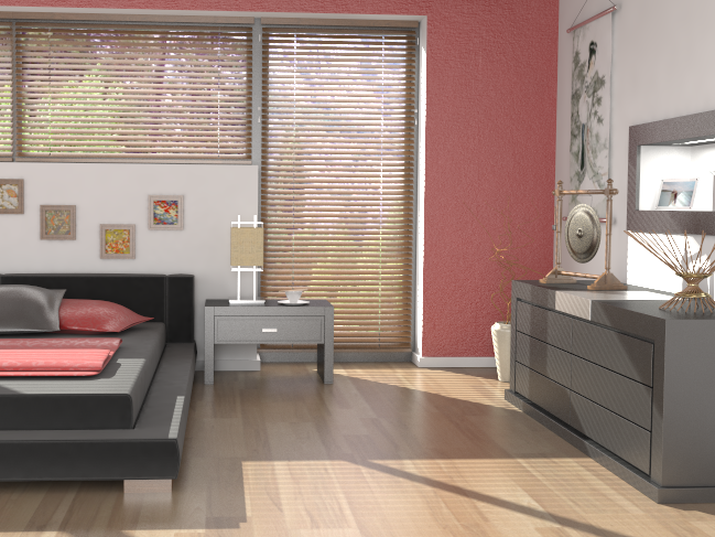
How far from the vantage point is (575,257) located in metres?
4.68

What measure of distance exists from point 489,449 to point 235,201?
2.36 metres

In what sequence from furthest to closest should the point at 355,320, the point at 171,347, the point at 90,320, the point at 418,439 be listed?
the point at 355,320 > the point at 171,347 > the point at 90,320 > the point at 418,439

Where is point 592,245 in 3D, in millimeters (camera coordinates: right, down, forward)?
(1069, -107, 4551)

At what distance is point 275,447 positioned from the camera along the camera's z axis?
3.92 m

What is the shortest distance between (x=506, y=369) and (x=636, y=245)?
3.47 ft

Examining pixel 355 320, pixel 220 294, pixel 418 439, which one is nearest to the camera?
pixel 418 439

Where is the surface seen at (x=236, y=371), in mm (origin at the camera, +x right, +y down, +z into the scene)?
(-709, 599, 5683)

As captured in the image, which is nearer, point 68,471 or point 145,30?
point 68,471

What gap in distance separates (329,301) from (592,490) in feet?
9.26

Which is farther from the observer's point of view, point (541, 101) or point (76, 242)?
point (541, 101)

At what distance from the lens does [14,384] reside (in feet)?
11.4

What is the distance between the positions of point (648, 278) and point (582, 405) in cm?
99

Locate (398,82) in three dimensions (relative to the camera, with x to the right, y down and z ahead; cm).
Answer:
(25, -115, 607)

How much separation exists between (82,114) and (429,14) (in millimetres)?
2154

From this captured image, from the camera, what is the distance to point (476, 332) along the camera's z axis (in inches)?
236

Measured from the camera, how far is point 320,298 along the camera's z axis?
604 centimetres

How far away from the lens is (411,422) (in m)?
4.42

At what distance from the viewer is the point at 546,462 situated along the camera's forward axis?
3789 mm

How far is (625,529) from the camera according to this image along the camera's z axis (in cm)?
302

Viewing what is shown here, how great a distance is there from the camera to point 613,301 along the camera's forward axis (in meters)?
3.88

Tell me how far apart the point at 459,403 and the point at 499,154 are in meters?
1.74

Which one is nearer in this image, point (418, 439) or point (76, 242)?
point (418, 439)
